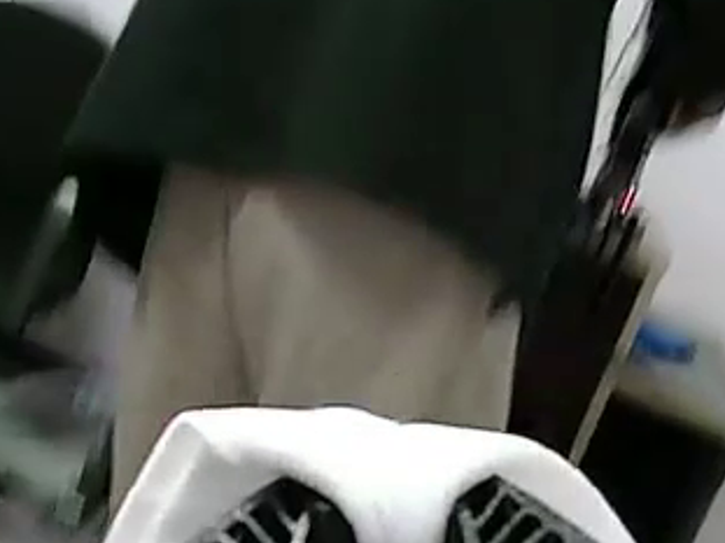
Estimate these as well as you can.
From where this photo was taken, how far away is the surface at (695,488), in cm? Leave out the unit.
152.0
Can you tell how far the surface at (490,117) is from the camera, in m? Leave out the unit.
0.710
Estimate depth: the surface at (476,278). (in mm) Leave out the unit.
770
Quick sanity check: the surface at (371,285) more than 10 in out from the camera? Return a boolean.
true
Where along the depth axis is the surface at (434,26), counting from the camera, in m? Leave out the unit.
0.684
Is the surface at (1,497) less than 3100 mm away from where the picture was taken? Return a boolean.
true
